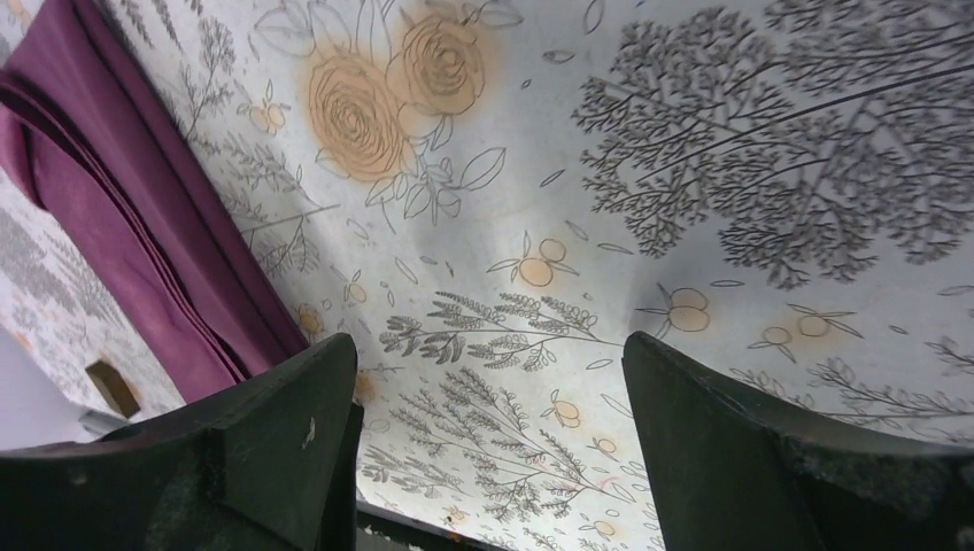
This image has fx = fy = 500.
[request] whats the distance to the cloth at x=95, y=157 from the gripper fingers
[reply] Around 22.6 cm.
